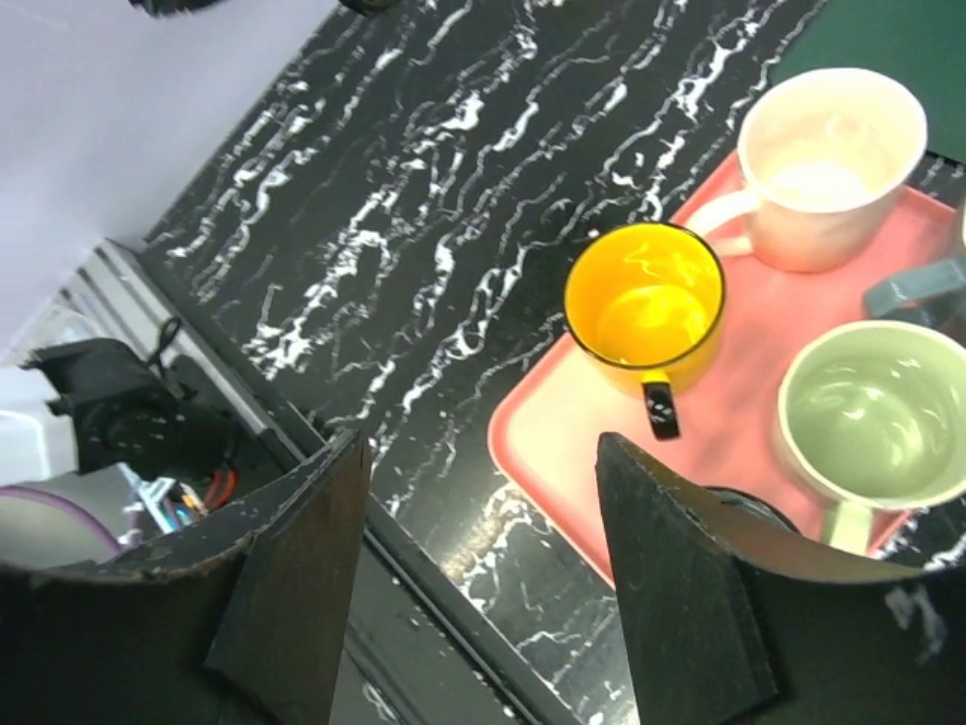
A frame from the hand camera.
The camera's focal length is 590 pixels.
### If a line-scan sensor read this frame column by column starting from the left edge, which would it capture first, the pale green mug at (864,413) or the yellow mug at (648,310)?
the yellow mug

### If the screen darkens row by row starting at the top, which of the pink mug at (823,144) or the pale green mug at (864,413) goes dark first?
the pink mug

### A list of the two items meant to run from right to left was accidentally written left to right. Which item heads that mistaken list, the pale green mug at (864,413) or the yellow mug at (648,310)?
the yellow mug

